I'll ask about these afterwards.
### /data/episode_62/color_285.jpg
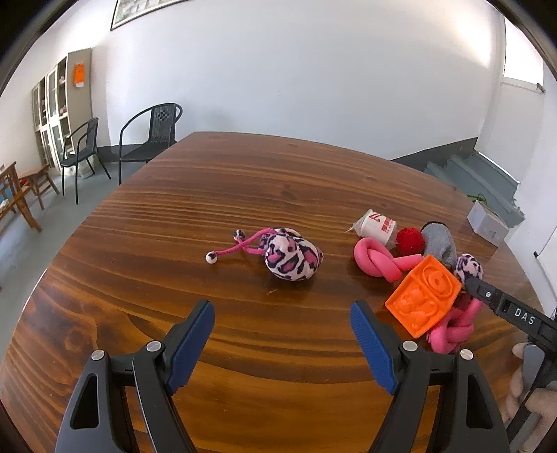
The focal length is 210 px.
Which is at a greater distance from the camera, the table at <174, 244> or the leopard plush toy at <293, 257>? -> the table
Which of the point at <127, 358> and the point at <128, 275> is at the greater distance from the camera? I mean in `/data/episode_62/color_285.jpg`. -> the point at <128, 275>
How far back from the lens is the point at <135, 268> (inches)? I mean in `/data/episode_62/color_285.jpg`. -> approximately 7.4 in
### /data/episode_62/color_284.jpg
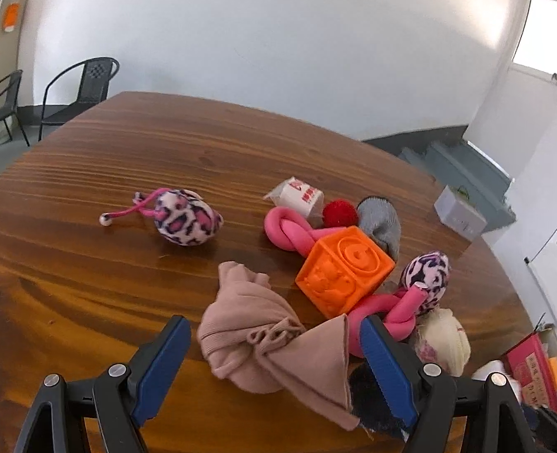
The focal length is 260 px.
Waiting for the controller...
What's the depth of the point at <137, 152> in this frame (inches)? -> approximately 11.9 in
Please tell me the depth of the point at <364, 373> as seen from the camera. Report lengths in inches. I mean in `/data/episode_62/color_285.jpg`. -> approximately 5.6 in
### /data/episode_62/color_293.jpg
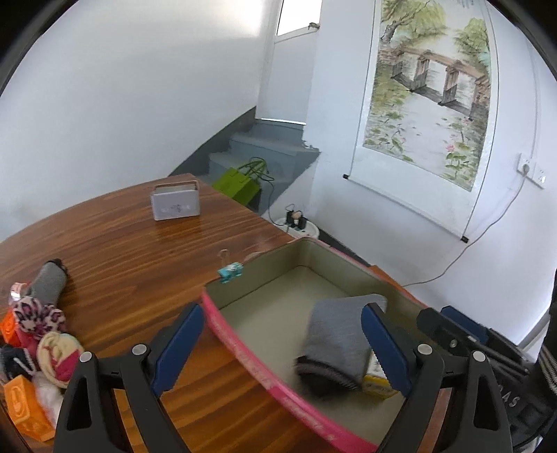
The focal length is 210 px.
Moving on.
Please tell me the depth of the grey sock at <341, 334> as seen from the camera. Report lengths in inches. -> approximately 7.2 in
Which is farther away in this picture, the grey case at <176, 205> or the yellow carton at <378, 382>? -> the grey case
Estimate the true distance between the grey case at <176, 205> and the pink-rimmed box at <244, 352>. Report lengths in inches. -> approximately 14.2 in
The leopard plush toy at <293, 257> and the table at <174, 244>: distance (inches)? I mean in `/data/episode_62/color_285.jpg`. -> approximately 5.4 in
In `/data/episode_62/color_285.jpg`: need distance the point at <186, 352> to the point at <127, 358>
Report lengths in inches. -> approximately 1.0 in
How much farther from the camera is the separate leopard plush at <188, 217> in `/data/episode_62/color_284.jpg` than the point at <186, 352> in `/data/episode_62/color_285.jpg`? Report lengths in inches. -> 4.4 in
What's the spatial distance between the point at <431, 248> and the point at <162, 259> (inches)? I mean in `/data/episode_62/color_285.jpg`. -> approximately 12.0 in
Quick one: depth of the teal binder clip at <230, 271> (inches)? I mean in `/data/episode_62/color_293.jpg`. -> approximately 8.9 in
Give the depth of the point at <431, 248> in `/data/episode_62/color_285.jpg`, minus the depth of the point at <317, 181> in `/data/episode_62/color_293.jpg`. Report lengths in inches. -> -47.6 in
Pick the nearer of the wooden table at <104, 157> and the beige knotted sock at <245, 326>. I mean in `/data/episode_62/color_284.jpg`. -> the beige knotted sock
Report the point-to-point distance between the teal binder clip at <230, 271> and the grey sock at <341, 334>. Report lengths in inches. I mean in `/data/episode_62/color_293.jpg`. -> approximately 5.2 in
